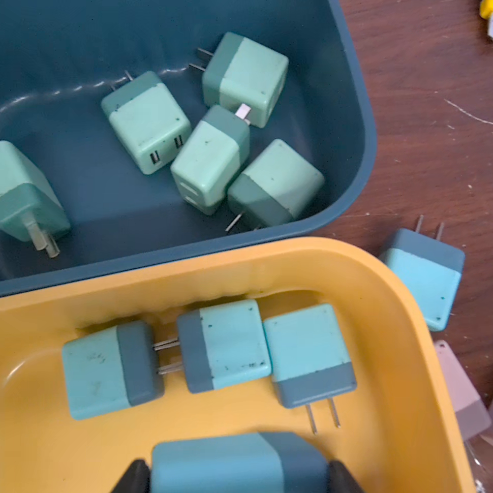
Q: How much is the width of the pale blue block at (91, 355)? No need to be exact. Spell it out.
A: Three centimetres.
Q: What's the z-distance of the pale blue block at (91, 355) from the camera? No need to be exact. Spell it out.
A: Eighteen centimetres.
